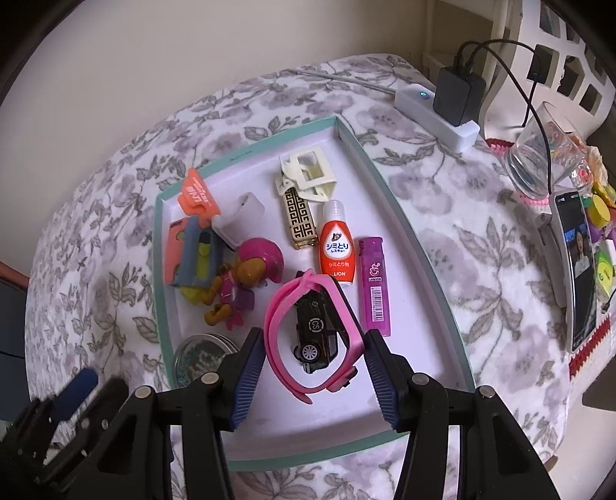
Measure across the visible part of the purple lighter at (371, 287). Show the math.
Actual span ≈ 2.3 cm
Edges: (358, 288), (387, 286)
Span in pixels = √((387 - 358)² + (288 - 286)²) = 29 px
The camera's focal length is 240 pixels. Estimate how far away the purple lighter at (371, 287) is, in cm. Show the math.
Distance = focal length × actual span / span in pixels = 240 × 2.3 / 29 = 19.0 cm
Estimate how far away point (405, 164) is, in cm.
22.0
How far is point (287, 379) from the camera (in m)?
0.113
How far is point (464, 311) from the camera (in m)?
0.168
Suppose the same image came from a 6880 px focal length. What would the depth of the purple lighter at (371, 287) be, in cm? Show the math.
Distance = focal length × actual span / span in pixels = 6880 × 2.3 / 29 = 545.7 cm
